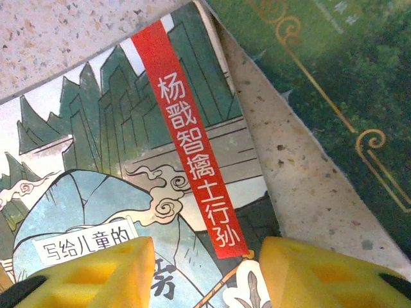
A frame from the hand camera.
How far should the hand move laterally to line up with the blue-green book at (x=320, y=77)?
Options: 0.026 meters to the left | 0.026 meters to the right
0.026 meters to the right

